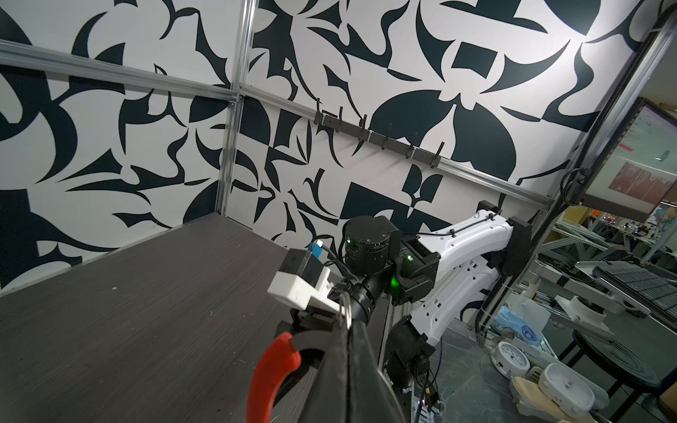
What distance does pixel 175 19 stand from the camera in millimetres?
577

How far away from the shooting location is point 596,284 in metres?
0.64

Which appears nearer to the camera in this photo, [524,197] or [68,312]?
[68,312]

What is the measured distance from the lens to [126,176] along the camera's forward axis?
1.988 feet

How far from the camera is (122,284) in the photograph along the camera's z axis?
0.54m

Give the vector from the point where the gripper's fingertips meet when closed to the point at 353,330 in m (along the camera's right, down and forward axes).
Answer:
(0.003, -0.006, -0.006)

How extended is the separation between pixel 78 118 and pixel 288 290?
2.026 ft

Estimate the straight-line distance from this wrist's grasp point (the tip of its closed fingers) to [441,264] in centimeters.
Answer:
32.2

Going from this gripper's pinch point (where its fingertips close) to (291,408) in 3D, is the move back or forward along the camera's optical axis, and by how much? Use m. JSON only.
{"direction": "back", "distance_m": 0.034}

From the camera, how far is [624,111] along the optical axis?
544 mm

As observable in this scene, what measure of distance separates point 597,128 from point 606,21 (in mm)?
225

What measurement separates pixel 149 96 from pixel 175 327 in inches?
20.42

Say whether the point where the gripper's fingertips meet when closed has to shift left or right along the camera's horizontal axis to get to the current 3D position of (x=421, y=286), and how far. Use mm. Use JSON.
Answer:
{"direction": "right", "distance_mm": 108}

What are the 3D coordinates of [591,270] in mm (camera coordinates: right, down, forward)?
(522, 137, 505)

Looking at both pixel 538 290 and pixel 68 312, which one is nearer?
pixel 68 312

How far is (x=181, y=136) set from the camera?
0.71 meters

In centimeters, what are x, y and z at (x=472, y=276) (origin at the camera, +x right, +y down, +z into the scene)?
(25.1, 14.0, 47.5)

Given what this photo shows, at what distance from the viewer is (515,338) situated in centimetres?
71.9

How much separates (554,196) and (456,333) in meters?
0.47

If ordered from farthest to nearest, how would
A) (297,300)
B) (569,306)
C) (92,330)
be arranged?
(569,306) > (92,330) > (297,300)

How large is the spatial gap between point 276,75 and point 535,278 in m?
0.98

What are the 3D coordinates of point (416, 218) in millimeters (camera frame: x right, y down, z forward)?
(223, 49, 762)

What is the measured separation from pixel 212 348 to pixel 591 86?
1.02 m

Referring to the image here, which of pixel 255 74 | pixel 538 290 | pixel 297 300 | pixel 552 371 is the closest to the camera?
pixel 297 300

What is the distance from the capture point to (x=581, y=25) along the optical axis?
1.812 ft

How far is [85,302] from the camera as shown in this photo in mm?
481
